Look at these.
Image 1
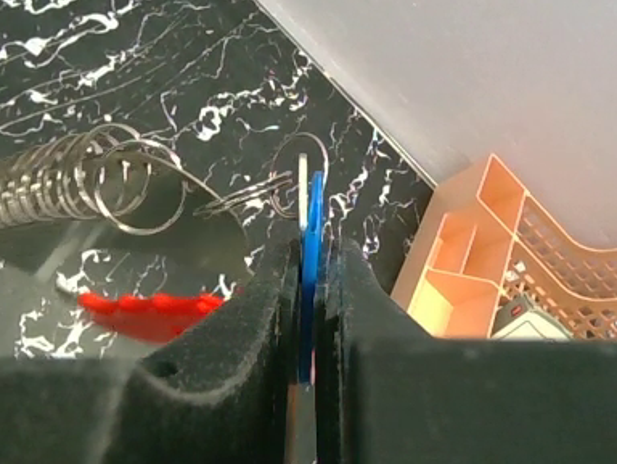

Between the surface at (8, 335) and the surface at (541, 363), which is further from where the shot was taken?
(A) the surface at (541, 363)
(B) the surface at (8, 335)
B
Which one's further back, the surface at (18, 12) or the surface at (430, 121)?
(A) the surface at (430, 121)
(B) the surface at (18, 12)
A
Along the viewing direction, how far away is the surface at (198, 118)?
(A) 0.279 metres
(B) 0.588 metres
B
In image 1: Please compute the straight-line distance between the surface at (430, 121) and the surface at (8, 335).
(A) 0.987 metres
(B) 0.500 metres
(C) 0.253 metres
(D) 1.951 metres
B
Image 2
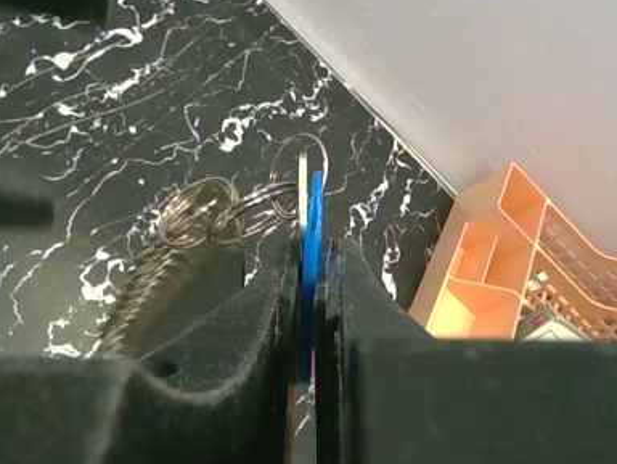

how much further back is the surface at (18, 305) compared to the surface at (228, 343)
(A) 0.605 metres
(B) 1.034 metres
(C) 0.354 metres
C
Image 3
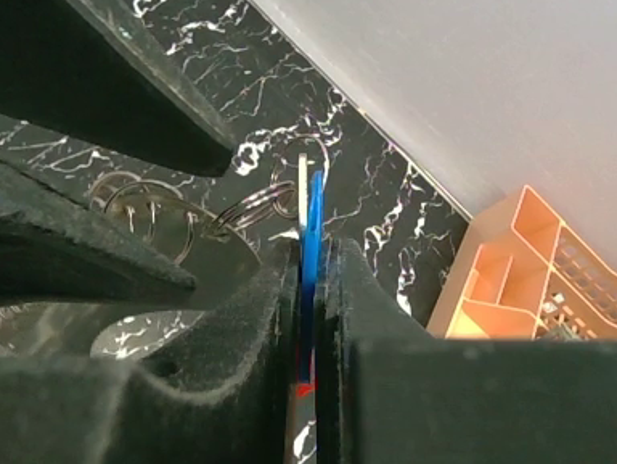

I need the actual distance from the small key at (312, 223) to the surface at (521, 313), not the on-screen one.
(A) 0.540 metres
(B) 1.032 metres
A
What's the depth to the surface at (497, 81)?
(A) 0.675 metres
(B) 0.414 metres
A
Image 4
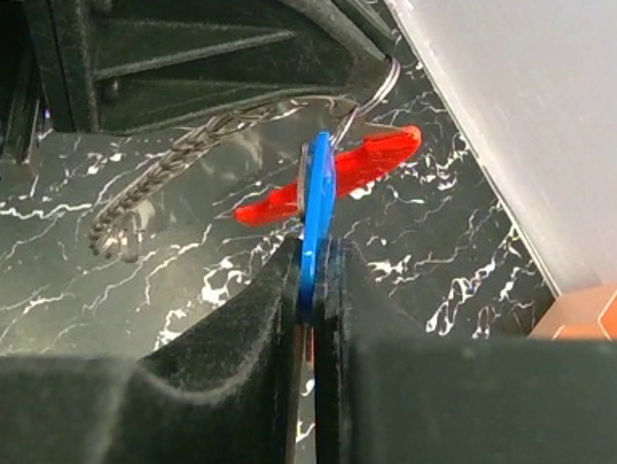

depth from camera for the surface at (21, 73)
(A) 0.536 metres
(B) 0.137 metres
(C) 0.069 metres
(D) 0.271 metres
B
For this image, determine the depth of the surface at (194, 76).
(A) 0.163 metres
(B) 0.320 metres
A
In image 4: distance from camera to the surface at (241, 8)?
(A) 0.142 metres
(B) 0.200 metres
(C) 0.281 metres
A
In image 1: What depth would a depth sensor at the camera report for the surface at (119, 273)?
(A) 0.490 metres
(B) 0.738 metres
A
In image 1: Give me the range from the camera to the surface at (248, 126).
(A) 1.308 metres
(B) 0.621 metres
B
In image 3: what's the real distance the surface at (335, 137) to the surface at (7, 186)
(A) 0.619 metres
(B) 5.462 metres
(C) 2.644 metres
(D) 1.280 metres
A
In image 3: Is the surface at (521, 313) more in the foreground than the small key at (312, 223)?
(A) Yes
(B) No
B
